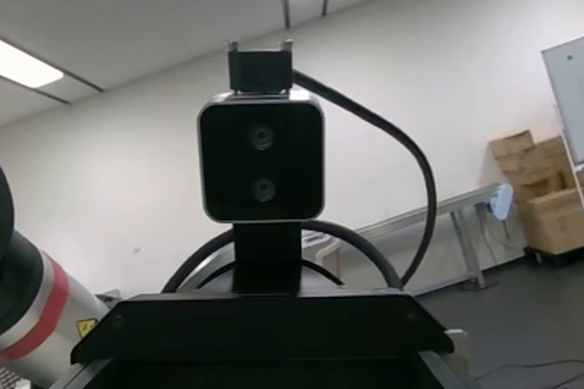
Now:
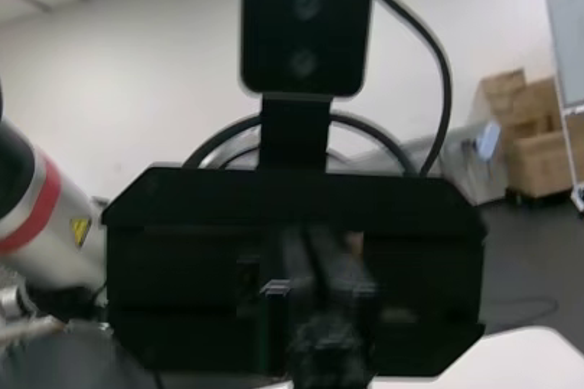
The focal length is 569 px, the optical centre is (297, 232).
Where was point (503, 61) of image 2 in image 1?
[509, 123]
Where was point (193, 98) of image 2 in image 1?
hidden
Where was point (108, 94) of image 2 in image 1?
[125, 179]
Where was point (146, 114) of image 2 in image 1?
[162, 196]
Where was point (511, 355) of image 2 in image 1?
out of view
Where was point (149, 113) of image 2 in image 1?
[165, 195]
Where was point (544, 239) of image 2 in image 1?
[569, 298]
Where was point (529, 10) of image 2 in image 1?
[530, 74]
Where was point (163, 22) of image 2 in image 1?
[176, 108]
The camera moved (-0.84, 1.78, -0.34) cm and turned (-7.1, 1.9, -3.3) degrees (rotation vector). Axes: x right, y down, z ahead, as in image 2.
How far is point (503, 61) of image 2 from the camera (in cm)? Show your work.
In image 1: (509, 123)
Lens distortion: small
Without the rotation = (509, 123) rotated by (7.1, -1.9, 3.3) degrees = (502, 62)
Parallax in x = 502 − 503 = -1 px, too small to triangulate
Estimated depth ≈ 463.8 cm
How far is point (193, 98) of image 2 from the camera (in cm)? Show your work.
In image 1: hidden, so can't triangulate
Estimated depth ≈ 474.6 cm
